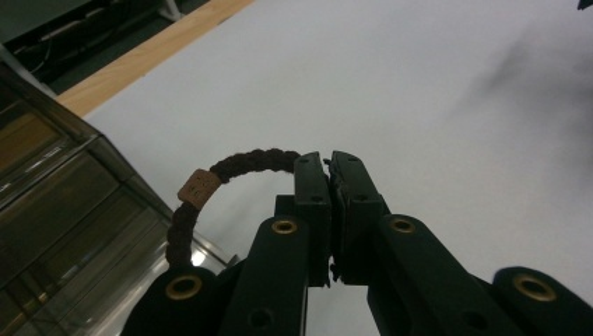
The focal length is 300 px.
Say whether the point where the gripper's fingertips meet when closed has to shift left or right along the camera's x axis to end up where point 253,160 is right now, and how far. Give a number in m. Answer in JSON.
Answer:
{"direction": "left", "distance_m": 0.024}

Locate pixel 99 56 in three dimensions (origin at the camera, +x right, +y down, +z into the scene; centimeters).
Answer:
(-102.1, -57.9, 156.4)

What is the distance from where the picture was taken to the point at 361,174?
91 mm

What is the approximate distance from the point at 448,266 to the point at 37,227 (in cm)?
16.6

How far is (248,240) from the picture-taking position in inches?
8.47

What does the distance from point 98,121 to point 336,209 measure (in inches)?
12.15

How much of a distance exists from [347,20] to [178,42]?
8.63 inches

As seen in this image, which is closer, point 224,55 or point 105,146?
point 105,146

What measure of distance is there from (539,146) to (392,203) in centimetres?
12.8

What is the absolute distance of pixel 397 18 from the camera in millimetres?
354

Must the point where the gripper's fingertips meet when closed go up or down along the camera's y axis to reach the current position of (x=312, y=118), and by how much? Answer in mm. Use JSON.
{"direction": "up", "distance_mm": 53}

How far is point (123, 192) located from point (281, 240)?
0.131 meters

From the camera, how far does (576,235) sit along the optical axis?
0.194 metres

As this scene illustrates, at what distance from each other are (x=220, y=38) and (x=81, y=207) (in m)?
0.281

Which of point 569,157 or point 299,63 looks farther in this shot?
point 299,63

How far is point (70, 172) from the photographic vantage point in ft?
0.449

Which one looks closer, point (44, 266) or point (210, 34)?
point (44, 266)

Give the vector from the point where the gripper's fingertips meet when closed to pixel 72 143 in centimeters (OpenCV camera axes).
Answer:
(-11.4, -1.9, 2.6)

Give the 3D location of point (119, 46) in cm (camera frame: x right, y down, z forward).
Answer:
(-93.7, -64.2, 159.4)

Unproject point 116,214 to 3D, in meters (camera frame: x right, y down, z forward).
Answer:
(-0.099, 0.026, 0.166)

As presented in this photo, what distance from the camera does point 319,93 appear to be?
295 mm

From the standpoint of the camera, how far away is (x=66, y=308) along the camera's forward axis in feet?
0.541

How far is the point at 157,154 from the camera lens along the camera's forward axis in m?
0.270

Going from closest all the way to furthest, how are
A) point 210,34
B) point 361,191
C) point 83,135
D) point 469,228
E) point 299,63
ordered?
point 361,191, point 83,135, point 469,228, point 299,63, point 210,34

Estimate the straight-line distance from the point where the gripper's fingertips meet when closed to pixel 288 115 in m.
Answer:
0.178

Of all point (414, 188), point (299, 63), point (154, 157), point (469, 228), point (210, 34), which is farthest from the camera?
point (210, 34)

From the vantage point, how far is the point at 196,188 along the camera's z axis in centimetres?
9.4
